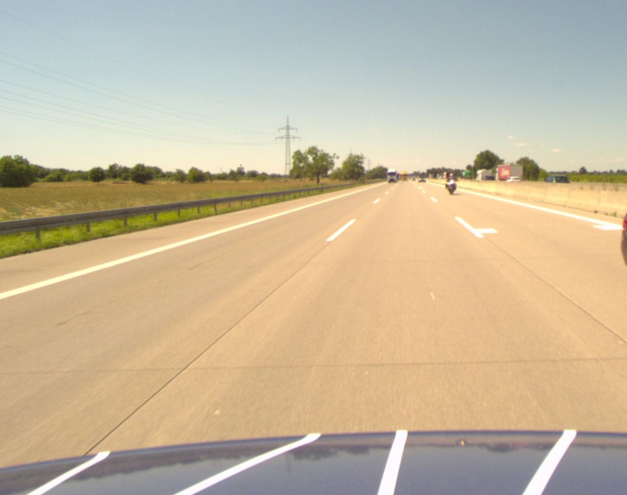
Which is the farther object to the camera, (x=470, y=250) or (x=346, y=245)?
(x=346, y=245)

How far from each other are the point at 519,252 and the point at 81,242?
1163 centimetres

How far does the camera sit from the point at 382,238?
1309cm

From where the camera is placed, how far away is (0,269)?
11.7 meters

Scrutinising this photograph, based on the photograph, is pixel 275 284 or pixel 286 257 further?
pixel 286 257

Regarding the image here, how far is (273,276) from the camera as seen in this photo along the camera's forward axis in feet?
29.7

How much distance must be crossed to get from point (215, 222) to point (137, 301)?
43.6 feet

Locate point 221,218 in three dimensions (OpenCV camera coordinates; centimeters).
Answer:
(-379, -136, 2287)

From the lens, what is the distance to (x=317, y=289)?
25.2 feet

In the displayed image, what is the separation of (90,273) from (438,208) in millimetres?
16899

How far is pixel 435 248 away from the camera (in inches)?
431

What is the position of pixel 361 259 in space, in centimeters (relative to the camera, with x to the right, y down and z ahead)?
(103, 23, 999)

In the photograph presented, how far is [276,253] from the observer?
1162cm

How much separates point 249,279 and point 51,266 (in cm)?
521

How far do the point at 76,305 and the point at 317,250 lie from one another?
524 cm

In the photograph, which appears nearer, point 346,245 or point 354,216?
point 346,245

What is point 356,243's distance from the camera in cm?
1256

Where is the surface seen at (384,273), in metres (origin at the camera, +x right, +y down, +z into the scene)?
(1.27, 0.44, 8.48)

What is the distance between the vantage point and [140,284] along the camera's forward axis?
29.5 feet

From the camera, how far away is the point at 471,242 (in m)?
11.5

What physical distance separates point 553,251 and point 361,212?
44.4 ft

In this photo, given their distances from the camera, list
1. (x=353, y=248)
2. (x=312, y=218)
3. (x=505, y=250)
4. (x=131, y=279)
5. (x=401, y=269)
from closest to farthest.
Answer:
(x=401, y=269), (x=131, y=279), (x=505, y=250), (x=353, y=248), (x=312, y=218)

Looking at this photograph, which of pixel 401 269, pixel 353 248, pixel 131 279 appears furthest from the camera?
pixel 353 248
